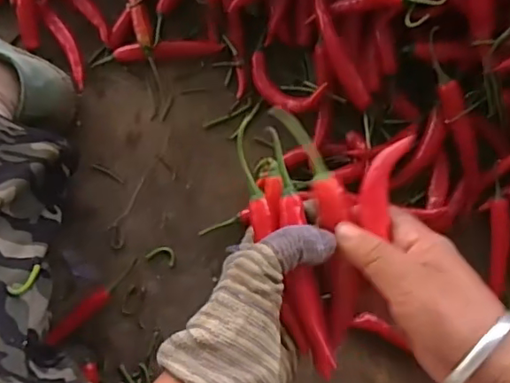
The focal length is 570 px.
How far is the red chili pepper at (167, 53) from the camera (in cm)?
53.7
